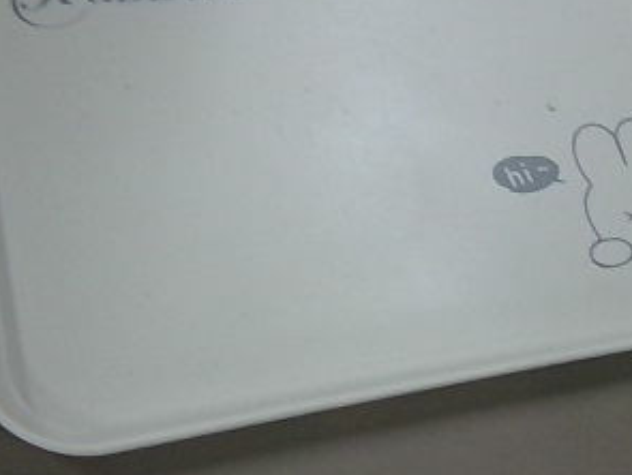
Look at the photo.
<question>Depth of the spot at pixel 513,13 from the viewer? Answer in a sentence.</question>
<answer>It's about 0.415 m away.</answer>
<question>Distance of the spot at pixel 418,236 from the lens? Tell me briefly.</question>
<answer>Roughly 0.360 m from the viewpoint.</answer>
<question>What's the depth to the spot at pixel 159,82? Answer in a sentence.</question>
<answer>The camera is 0.370 m from the spot at pixel 159,82.</answer>
